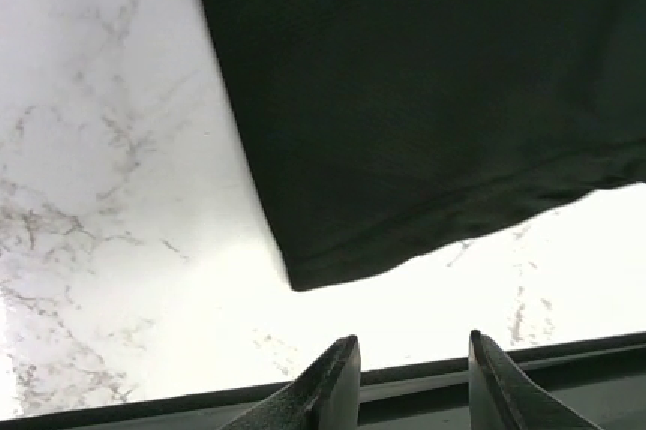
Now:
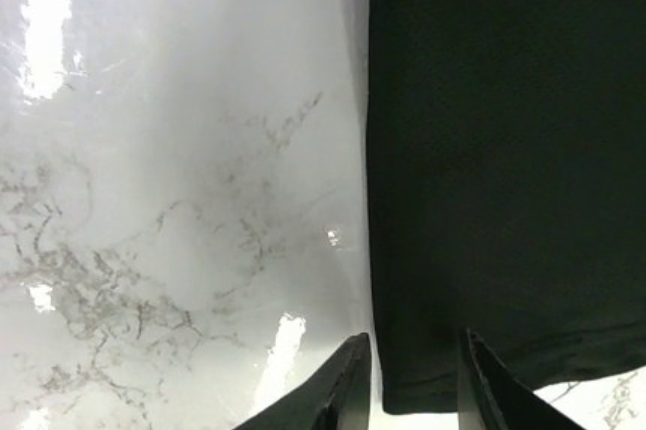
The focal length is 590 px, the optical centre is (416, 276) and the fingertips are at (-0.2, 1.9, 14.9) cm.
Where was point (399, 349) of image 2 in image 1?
[290, 228]
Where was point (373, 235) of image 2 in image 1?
[239, 118]
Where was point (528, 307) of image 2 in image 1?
[406, 172]
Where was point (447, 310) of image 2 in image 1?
[327, 183]
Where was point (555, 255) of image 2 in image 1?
[421, 117]
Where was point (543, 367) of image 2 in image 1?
[433, 228]
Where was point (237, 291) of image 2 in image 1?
[118, 189]
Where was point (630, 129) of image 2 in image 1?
out of view
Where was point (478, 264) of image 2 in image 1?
[347, 134]
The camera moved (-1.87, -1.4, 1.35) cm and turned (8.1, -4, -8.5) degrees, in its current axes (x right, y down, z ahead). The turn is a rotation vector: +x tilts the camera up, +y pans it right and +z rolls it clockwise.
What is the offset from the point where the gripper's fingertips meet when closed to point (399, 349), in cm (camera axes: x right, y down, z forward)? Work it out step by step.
In image 1: (290, 228)
Lens distortion: small
Without the rotation = (290, 228) rotated by (-8.1, 4, 8.5) degrees = (335, 297)
Shift in x = 335 - 399 = -64 px
Pixels from centre = 335 - 416 = -81 px
Depth = (focal length · move right - pixels from centre · move ahead) / shift = (590 · (-1.87) - (-81) · 1.35) / (-64) = (-1103.3 - (-109.35)) / (-64) = -993.95 / (-64) = 15.5 cm
Right of the camera = (x - centre x) · depth / focal length = (399 - 416) · 15.5 / 590 = -0.4 cm
Down from the camera = (y - centre y) · depth / focal length = (349 - 276) · 15.5 / 590 = 1.9 cm
Offset = (right, down, depth) - fingertips = (-0.4, 1.9, 15.5) - (-0.2, 1.9, 14.9) = (-0.2, 0.0, 0.6) cm
If I closed now, would that point be between the fingertips? yes
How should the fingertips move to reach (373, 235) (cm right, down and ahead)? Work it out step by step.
In image 1: (239, 118)
Lens distortion: small
Without the rotation = (239, 118) rotated by (-8.1, 4, 8.5) degrees = (305, 186)
Shift in x = 305 - 373 = -68 px
Pixels from centre = 305 - 416 = -111 px
Depth = (focal length · move right - pixels from centre · move ahead) / shift = (590 · (-1.87) - (-111) · 1.35) / (-68) = (-1103.3 - (-149.85)) / (-68) = -953.45 / (-68) = 14.0 cm
Right of the camera = (x - centre x) · depth / focal length = (373 - 416) · 14.0 / 590 = -1.0 cm
Down from the camera = (y - centre y) · depth / focal length = (235 - 276) · 14.0 / 590 = -1.0 cm
Offset = (right, down, depth) - fingertips = (-1.0, -1.0, 14.0) - (-0.2, 1.9, 14.9) = (-0.8, -2.9, -0.9) cm
If I closed now, would that point be between the fingertips? no
